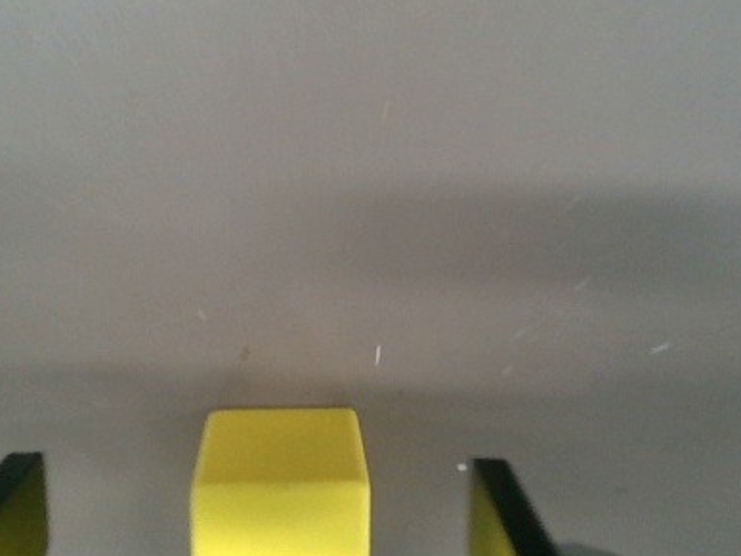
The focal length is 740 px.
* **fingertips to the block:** 0.2 cm to the right, 2.8 cm down and 3.1 cm forward
